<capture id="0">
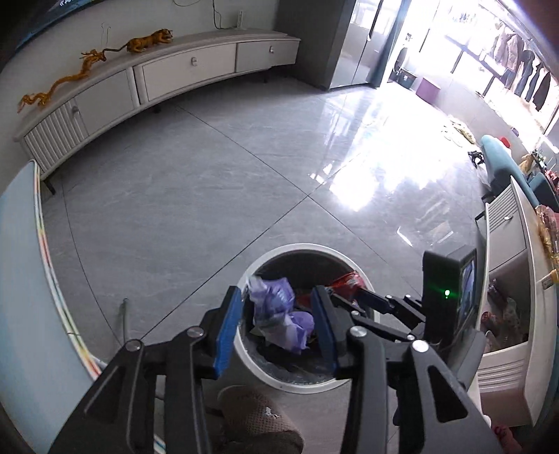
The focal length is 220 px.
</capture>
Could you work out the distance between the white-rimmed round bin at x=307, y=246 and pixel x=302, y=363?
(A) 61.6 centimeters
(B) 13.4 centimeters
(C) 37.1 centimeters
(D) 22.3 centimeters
(D) 22.3 centimeters
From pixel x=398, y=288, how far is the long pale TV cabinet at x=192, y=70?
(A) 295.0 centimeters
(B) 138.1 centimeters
(B) 138.1 centimeters
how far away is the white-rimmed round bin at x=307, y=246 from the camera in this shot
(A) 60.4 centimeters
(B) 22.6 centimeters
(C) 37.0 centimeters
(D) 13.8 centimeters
(C) 37.0 centimeters
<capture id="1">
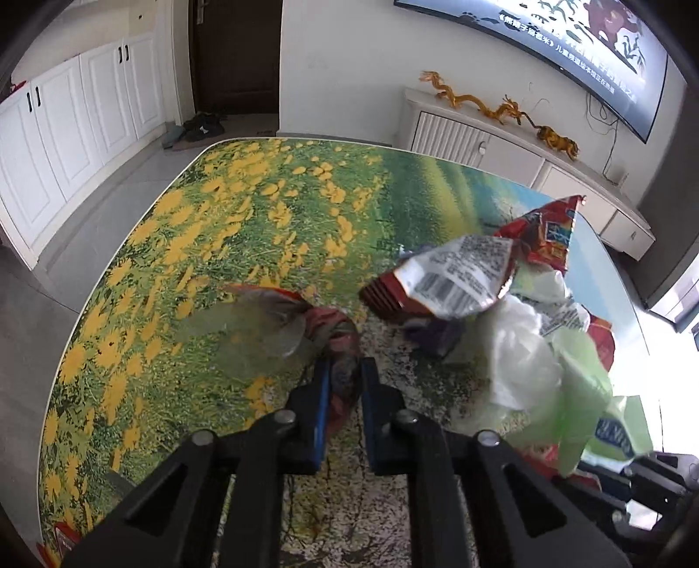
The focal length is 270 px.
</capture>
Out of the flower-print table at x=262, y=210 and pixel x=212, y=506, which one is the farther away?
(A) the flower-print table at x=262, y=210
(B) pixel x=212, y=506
(A) the flower-print table at x=262, y=210
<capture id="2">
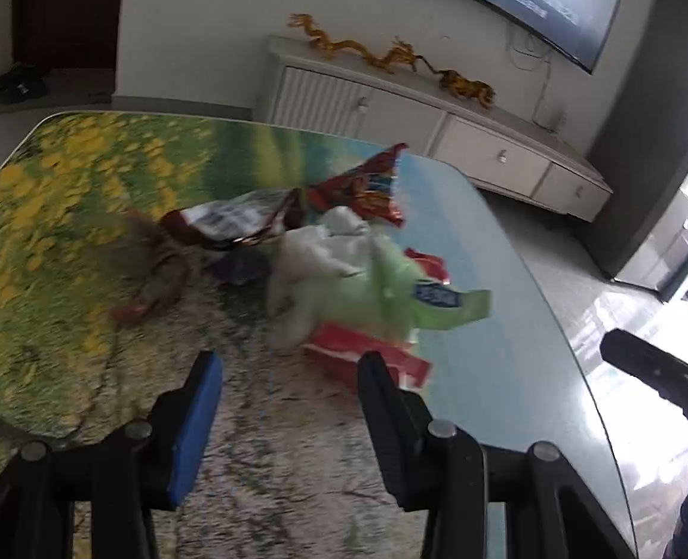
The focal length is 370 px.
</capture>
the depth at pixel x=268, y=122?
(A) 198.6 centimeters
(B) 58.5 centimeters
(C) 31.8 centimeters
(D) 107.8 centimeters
(D) 107.8 centimeters
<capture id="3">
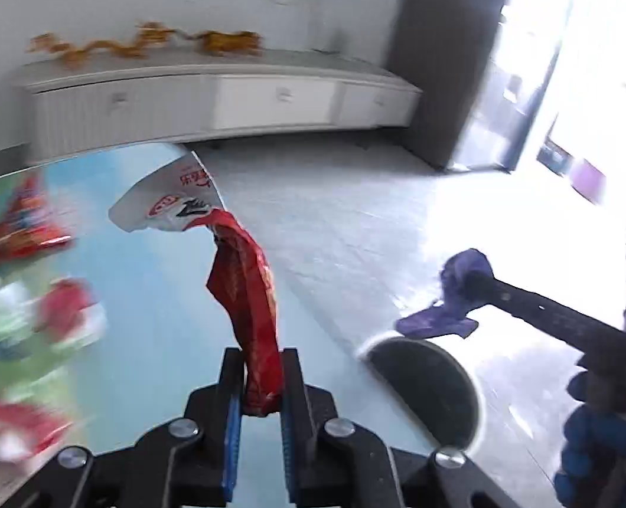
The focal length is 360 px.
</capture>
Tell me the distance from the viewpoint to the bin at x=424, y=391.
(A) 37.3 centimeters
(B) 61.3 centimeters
(B) 61.3 centimeters
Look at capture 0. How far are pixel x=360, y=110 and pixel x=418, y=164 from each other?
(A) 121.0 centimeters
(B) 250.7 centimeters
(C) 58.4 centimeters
(C) 58.4 centimeters
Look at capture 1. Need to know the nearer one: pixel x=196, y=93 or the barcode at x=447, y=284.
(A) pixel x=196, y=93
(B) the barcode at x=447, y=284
(B) the barcode at x=447, y=284
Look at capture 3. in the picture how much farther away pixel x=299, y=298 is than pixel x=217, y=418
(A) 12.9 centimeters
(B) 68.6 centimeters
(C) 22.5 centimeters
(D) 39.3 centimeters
(C) 22.5 centimeters
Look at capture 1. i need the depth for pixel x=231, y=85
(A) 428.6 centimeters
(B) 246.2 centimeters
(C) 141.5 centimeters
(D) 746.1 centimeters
(C) 141.5 centimeters
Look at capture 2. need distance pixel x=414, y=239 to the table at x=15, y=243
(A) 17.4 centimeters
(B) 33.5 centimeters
(B) 33.5 centimeters
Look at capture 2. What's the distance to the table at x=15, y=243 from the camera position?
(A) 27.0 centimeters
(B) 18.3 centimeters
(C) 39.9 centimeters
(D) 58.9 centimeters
(B) 18.3 centimeters
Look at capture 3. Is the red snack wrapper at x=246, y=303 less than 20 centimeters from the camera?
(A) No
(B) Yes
(B) Yes
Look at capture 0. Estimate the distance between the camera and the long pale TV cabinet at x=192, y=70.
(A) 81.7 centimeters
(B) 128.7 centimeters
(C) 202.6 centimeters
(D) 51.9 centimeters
(A) 81.7 centimeters
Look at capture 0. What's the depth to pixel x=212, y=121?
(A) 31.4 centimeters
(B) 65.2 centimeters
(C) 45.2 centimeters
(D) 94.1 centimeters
(D) 94.1 centimeters
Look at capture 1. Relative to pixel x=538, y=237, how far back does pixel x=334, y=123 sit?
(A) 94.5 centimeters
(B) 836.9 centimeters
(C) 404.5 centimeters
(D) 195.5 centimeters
(A) 94.5 centimeters
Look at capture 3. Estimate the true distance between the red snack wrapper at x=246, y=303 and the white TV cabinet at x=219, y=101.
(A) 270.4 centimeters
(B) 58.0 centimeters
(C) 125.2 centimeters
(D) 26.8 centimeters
(C) 125.2 centimeters
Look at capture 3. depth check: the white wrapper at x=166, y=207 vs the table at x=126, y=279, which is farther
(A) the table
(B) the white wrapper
(A) the table
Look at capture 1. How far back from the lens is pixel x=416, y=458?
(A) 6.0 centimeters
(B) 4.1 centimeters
(A) 6.0 centimeters
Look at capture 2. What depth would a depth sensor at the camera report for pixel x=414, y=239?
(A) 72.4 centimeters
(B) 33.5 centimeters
(B) 33.5 centimeters
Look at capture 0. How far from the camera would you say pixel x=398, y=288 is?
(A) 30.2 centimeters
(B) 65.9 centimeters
(B) 65.9 centimeters
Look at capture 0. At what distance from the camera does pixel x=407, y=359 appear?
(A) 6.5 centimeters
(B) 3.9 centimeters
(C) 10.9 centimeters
(A) 6.5 centimeters
